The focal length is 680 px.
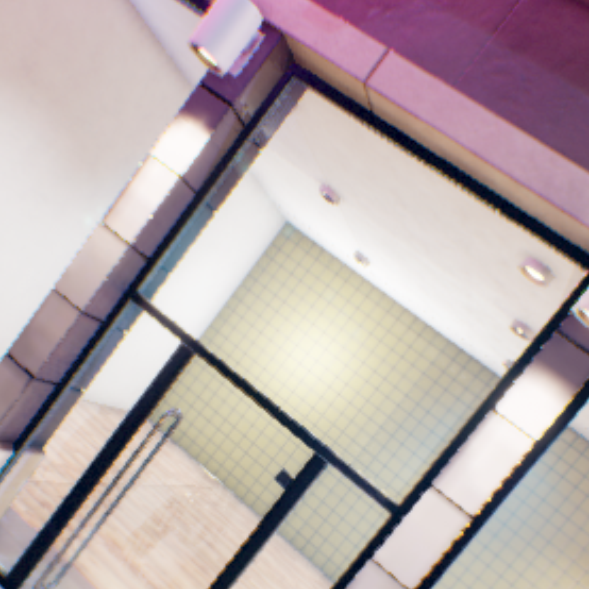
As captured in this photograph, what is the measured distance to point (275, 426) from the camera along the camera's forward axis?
11837 millimetres

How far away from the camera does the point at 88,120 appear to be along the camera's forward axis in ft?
26.1

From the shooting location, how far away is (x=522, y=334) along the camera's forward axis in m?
7.55

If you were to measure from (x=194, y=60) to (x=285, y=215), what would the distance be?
4.75m

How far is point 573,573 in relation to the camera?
9888 millimetres

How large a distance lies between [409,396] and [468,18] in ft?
25.1

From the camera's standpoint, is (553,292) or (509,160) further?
(553,292)

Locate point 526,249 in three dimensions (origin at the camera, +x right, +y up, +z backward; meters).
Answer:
(1.81, 0.30, -5.47)

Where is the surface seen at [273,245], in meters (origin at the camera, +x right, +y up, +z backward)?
(-0.36, 0.76, -12.82)

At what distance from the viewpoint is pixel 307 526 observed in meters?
11.2

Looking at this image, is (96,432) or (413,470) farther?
(413,470)

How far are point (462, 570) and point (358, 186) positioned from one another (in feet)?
21.6

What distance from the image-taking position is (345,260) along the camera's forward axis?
12.0 metres

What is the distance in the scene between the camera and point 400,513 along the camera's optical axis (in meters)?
4.09

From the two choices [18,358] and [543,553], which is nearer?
[18,358]

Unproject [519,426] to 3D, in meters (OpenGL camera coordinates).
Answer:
(1.30, -0.77, -3.82)

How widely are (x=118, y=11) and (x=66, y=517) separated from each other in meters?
5.16

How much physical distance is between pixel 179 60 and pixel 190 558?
560 centimetres

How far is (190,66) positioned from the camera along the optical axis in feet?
26.8

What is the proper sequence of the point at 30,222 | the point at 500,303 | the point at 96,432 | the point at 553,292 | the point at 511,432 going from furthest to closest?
1. the point at 96,432
2. the point at 30,222
3. the point at 500,303
4. the point at 553,292
5. the point at 511,432

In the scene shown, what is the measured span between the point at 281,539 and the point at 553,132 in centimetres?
867

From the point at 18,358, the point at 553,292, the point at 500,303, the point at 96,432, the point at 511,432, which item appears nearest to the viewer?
the point at 511,432

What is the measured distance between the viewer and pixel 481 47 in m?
4.51
